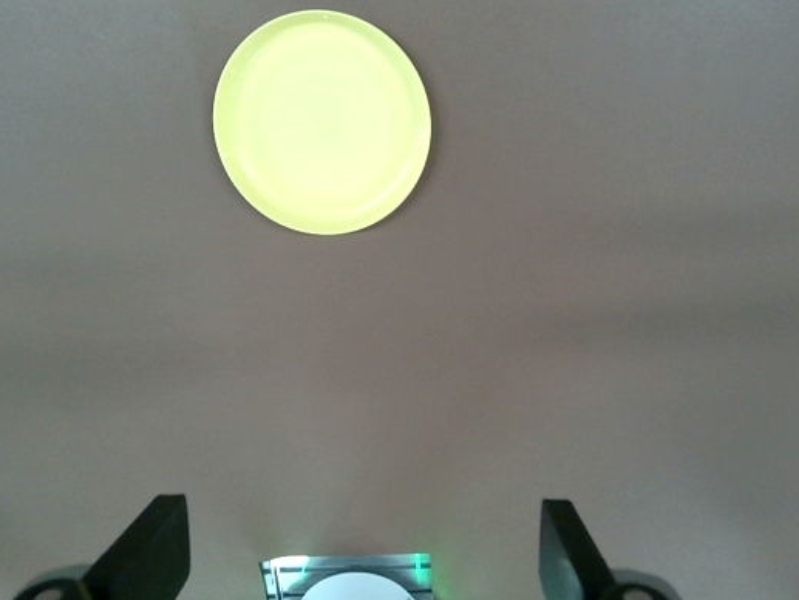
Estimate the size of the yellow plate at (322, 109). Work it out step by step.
True size ≈ 18.6 cm
Opposite edges: (322, 11), (322, 234)
Apparent size = 234 − 11 = 223 px
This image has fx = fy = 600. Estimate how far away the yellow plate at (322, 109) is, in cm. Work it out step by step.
Depth = focal length × true size / apparent size = 600 × 18.6 / 223 = 50.0 cm
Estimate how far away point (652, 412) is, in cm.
62.0
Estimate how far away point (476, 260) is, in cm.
56.5
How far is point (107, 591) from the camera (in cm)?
11.3
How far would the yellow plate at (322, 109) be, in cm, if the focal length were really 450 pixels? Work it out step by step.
Depth = focal length × true size / apparent size = 450 × 18.6 / 223 = 37.5 cm
